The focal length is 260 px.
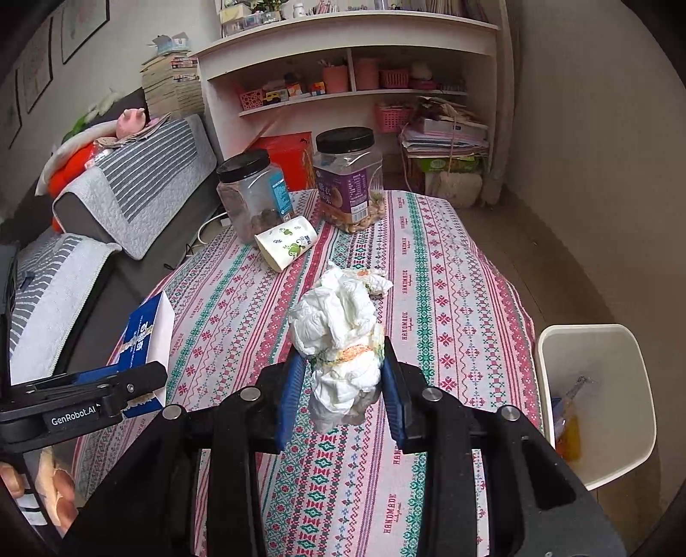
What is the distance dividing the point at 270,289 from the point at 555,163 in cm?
89.3

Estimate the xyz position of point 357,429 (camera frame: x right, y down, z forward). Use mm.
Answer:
(14, 146, 227)

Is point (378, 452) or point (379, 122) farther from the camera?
point (379, 122)

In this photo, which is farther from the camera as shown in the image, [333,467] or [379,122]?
[379,122]

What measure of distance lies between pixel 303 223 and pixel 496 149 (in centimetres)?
80.6

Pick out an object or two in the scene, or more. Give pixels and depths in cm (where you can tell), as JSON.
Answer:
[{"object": "crumpled white tissue", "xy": [339, 334], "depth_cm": 10.1}, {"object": "white trash bin", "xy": [600, 402]}]

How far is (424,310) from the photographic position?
31.6 cm

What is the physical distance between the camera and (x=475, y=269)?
35.4 cm

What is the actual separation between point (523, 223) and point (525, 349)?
31.21 inches

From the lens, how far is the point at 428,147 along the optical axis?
2.638 feet

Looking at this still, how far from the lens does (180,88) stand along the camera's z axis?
0.710m

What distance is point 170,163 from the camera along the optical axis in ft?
2.424

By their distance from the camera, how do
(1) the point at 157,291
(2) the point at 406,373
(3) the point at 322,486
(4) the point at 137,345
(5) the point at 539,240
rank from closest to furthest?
1. (2) the point at 406,373
2. (4) the point at 137,345
3. (3) the point at 322,486
4. (1) the point at 157,291
5. (5) the point at 539,240

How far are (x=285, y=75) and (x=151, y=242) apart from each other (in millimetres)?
844

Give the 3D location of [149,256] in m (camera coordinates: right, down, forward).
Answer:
(-0.620, -0.073, 0.677)

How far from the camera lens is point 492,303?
1.016ft

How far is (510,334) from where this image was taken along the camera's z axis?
0.887 ft

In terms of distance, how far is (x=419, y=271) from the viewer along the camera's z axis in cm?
36.4
